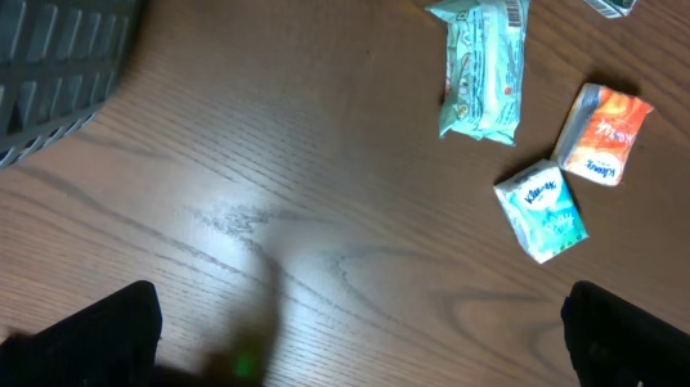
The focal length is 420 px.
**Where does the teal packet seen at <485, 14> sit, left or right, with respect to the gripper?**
right

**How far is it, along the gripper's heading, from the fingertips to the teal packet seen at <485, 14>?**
24.5 centimeters

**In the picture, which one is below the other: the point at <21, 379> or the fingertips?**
the point at <21, 379>

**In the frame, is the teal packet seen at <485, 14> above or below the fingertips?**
above

